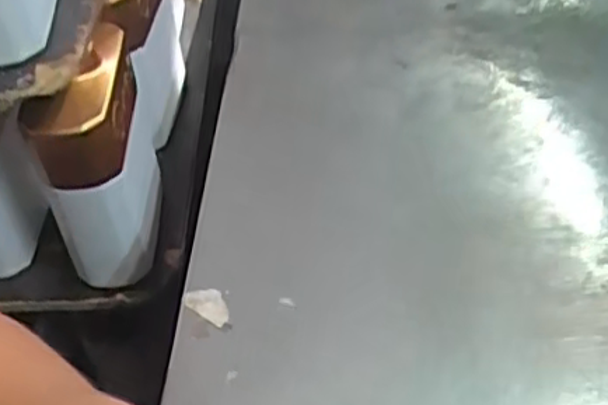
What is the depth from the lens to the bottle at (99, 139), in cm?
51.4
